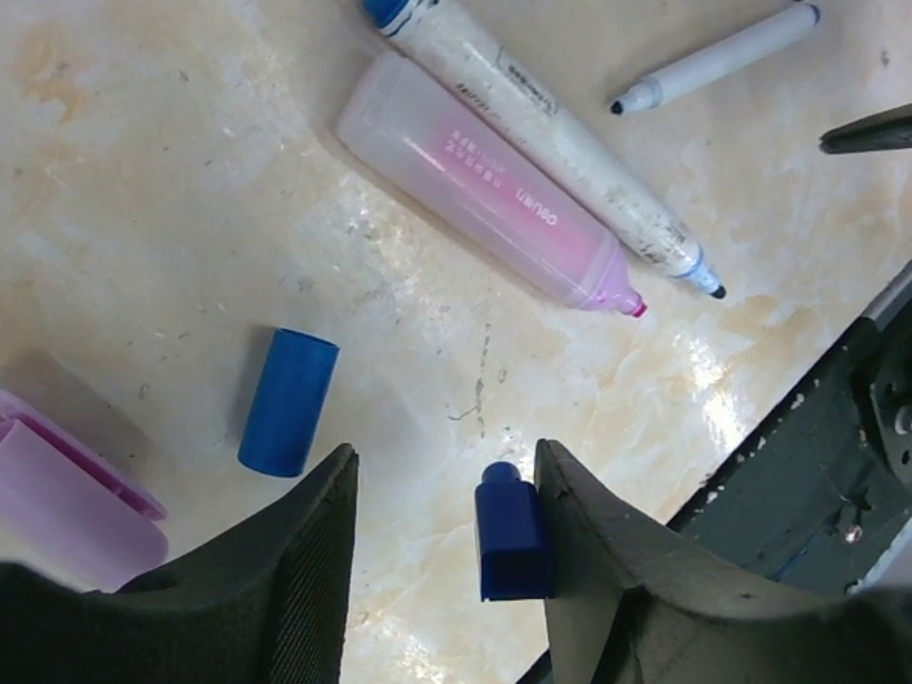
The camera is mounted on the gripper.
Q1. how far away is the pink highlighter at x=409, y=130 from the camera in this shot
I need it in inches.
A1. Somewhere near 5.6 in.

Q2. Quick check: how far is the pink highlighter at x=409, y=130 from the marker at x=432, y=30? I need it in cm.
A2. About 2.2 cm, straight-line.

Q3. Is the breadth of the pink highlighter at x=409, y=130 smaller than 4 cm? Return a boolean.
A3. True

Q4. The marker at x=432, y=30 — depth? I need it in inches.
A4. It's about 5.6 in away.

